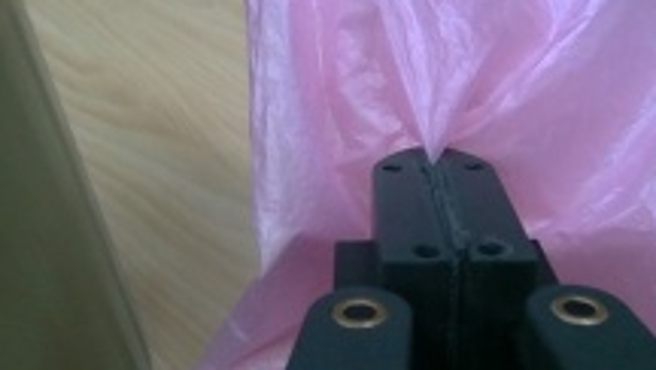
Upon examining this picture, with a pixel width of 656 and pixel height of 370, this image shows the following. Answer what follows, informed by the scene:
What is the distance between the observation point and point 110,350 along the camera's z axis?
23.9cm

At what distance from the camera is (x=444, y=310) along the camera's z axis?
0.079 meters

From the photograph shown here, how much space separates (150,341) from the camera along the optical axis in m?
0.293

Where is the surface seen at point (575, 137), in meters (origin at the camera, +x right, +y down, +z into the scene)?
(0.047, -0.009, 0.121)

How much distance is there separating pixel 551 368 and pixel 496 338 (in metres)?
0.015

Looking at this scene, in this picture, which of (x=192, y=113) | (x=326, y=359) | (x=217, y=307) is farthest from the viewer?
(x=192, y=113)

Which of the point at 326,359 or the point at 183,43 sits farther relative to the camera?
the point at 183,43

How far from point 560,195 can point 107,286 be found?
0.170 metres

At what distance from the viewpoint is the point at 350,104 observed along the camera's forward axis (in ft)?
0.428

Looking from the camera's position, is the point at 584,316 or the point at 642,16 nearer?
the point at 584,316

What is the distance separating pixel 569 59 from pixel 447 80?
0.024 m

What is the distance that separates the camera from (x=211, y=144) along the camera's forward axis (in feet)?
1.245

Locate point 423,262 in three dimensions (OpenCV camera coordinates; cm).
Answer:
(1.1, 0.9, 7.8)

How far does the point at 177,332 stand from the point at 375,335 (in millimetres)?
242

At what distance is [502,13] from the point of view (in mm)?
128

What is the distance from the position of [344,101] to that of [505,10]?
0.122ft

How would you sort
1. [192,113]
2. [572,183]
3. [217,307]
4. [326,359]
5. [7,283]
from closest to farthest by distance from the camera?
[326,359], [572,183], [7,283], [217,307], [192,113]

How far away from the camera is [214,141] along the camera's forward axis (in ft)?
1.249

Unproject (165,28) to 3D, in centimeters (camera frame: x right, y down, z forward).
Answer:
(-11.5, -11.2, 47.5)

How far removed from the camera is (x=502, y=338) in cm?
7.8

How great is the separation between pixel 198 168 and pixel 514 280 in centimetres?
30.3

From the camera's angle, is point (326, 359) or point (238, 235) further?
point (238, 235)

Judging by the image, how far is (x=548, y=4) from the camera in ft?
0.424
